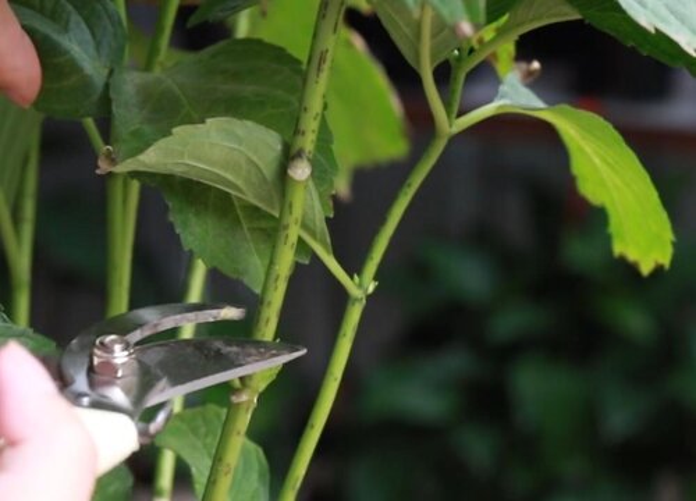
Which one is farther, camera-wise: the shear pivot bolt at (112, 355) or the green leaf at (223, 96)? green leaf
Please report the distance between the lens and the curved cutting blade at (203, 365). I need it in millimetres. 614
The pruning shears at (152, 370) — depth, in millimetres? 605
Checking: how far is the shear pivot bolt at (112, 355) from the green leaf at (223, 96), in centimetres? 14.3
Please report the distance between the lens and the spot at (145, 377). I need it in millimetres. 598
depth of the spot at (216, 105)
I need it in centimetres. 70.2
